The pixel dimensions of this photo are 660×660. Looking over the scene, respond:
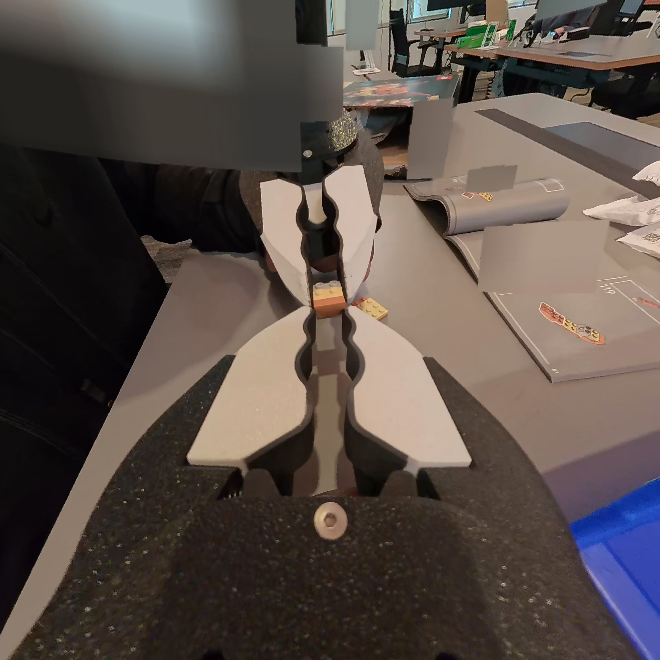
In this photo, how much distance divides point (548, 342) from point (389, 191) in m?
0.306

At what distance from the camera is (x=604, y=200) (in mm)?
334

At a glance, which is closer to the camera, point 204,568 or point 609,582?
point 204,568

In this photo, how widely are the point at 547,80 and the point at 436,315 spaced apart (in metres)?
2.855

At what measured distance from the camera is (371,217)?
6.39 inches

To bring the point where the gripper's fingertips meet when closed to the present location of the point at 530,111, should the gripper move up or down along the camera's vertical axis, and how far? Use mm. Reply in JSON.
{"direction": "up", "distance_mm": 464}

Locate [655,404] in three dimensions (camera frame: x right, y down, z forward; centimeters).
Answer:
(20.3, 4.7, 17.3)

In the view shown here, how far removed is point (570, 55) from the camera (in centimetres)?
179.8

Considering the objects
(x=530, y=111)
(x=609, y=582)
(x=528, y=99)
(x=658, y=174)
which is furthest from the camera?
(x=528, y=99)

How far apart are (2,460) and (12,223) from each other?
14.2 cm

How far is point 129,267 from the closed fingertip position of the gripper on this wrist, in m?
0.234

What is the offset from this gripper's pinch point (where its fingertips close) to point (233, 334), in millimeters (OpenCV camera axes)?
(-88, 14, 108)

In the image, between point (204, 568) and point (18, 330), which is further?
point (18, 330)

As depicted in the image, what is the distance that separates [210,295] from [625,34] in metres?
3.879

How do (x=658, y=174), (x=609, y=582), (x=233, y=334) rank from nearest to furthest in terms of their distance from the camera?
(x=609, y=582) → (x=233, y=334) → (x=658, y=174)

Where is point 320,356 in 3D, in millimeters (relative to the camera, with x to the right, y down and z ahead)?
(-8, 22, 226)

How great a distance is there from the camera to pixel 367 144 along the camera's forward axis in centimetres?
18.5

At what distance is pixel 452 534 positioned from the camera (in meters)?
0.048

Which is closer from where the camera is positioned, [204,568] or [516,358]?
[204,568]

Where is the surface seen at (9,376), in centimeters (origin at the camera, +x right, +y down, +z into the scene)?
(-18.3, 2.7, 15.8)

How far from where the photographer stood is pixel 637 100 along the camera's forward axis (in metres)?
1.751

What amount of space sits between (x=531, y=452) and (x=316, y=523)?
6.67 inches

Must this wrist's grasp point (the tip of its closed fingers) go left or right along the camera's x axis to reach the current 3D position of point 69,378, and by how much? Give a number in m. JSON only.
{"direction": "left", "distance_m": 0.180}

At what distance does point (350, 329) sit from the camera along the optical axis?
11.3 centimetres

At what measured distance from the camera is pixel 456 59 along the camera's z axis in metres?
3.054

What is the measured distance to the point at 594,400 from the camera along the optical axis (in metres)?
0.179

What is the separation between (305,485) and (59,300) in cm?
20.8
